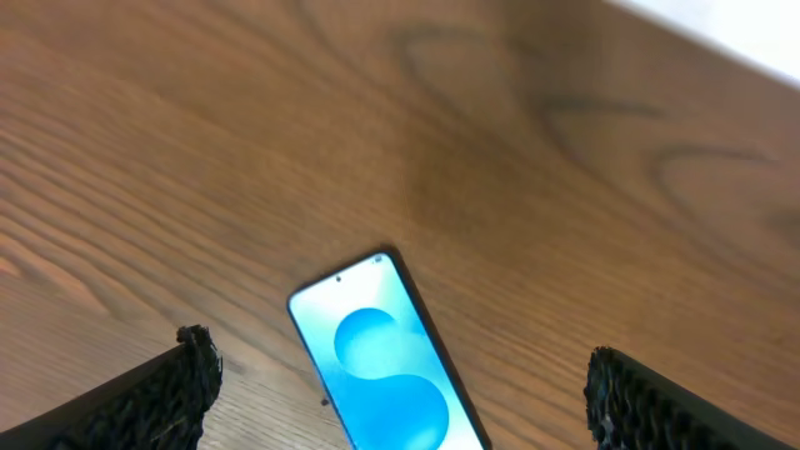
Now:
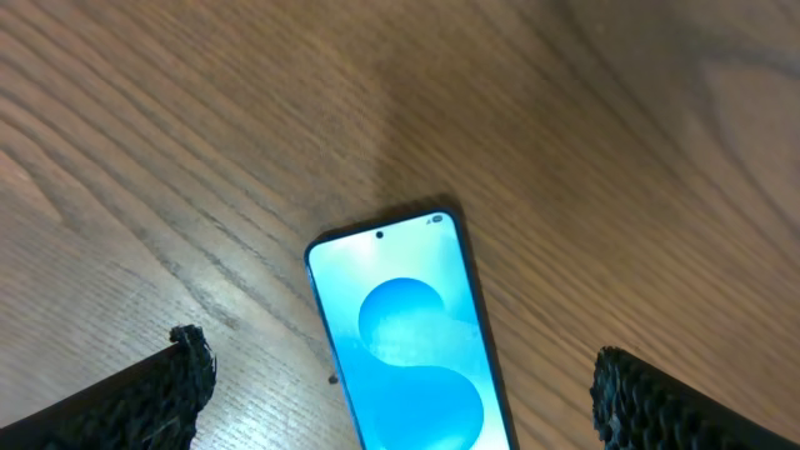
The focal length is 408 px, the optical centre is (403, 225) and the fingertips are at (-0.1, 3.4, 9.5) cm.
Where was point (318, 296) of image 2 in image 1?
[300, 333]
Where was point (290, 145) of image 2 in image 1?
[265, 228]
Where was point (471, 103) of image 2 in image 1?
[389, 174]
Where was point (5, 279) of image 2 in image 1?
[68, 364]
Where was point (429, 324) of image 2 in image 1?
[390, 341]
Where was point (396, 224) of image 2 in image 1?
[349, 268]
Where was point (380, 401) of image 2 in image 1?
[361, 409]
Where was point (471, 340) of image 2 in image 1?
[425, 348]
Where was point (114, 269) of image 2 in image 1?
[148, 343]
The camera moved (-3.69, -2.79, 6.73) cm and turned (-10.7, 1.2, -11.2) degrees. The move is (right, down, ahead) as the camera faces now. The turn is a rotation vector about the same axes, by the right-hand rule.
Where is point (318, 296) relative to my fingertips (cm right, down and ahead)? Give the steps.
Match in image 1: (300, 333)
Lens distortion: small
Corrected for the turn = (300, 333) rotated by (10.7, -1.2, 11.2) degrees = (282, 233)
Shift in y = 233 - 296 = -63 px
Pixels from centre = 233 - 225 = 8 px
Depth = (focal length · move down - pixels from centre · move ahead) / shift = (408 · (-2.79) - 8 · 6.73) / (-63) = (-1138.32 - 53.84) / (-63) = -1192.16 / (-63) = 18.9 cm
Right of the camera = (x - centre x) · depth / focal length = (318 - 403) · 18.9 / 408 = -3.9 cm
Down from the camera = (y - centre y) · depth / focal length = (296 - 225) · 18.9 / 408 = 3.3 cm
Offset = (right, down, depth) - fingertips = (-3.9, 3.3, 18.9) - (-0.1, 3.4, 9.5) = (-3.8, -0.1, 9.4) cm
Would closing now pinch that exact spot? no
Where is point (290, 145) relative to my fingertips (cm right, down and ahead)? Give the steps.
Match in image 1: (265, 228)
Lens distortion: small
Corrected for the turn = (265, 228) rotated by (10.7, -1.2, 11.2) degrees = (262, 122)
Shift in x = 262 - 290 = -28 px
Pixels from centre = 262 - 403 = -141 px
Depth = (focal length · move right - pixels from centre · move ahead) / shift = (408 · (-3.69) - (-141) · 6.73) / (-28) = (-1505.52 - (-948.93)) / (-28) = -556.59 / (-28) = 19.9 cm
Right of the camera = (x - centre x) · depth / focal length = (290 - 403) · 19.9 / 408 = -5.5 cm
Down from the camera = (y - centre y) · depth / focal length = (145 - 225) · 19.9 / 408 = -3.9 cm
Offset = (right, down, depth) - fingertips = (-5.5, -3.9, 19.9) - (-0.1, 3.4, 9.5) = (-5.4, -7.3, 10.4) cm
Would closing now pinch that exact spot? no
